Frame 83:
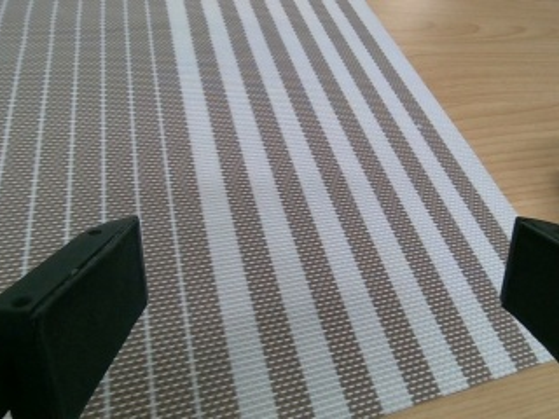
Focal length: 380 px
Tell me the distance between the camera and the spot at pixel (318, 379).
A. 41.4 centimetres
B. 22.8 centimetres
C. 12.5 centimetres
C
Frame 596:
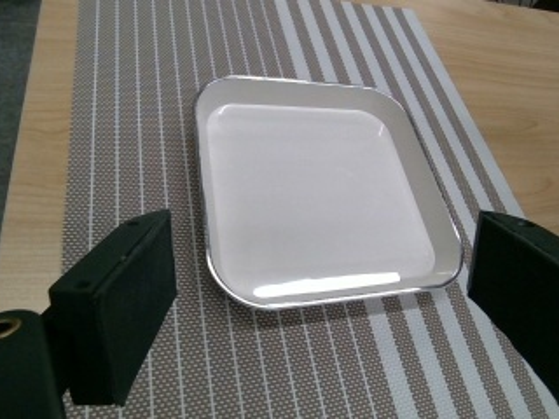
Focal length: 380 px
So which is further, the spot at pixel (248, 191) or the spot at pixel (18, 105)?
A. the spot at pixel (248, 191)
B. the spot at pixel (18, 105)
B
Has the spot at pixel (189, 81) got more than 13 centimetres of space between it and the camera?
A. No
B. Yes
B
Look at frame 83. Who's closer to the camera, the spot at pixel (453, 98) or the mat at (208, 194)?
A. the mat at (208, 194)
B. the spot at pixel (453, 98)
A
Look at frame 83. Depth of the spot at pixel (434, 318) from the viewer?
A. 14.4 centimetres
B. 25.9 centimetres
A
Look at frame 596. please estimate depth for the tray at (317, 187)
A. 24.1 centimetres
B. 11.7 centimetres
A
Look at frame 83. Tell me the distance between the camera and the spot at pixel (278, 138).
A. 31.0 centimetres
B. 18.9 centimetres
B
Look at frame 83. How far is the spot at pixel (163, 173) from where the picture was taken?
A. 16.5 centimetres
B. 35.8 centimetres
A
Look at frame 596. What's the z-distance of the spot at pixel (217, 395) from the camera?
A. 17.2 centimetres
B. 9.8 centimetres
A
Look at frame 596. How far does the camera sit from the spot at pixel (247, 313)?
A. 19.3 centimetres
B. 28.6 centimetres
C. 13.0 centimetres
A
